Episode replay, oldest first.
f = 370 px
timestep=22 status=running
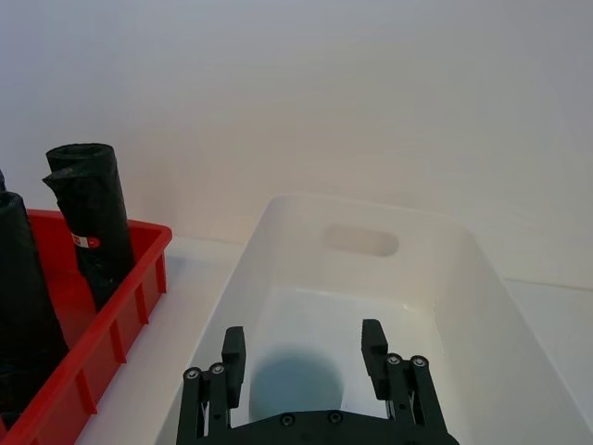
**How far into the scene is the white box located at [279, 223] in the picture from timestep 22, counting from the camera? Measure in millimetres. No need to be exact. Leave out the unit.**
367

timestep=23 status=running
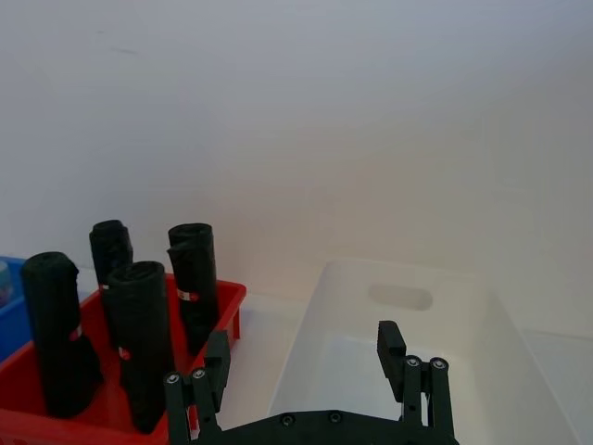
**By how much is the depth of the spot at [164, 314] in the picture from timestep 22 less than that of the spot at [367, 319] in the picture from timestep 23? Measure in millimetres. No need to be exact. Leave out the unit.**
106

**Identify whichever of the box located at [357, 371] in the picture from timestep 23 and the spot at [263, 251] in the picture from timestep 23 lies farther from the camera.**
spot at [263, 251] in the picture from timestep 23

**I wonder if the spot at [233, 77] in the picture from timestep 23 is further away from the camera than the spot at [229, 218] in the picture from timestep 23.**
No

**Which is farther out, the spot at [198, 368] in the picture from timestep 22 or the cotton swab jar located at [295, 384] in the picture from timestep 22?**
cotton swab jar located at [295, 384] in the picture from timestep 22

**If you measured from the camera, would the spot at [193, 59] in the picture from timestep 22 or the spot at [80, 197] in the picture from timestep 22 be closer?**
spot at [80, 197] in the picture from timestep 22

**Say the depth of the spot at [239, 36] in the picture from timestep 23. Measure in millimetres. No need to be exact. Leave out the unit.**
461

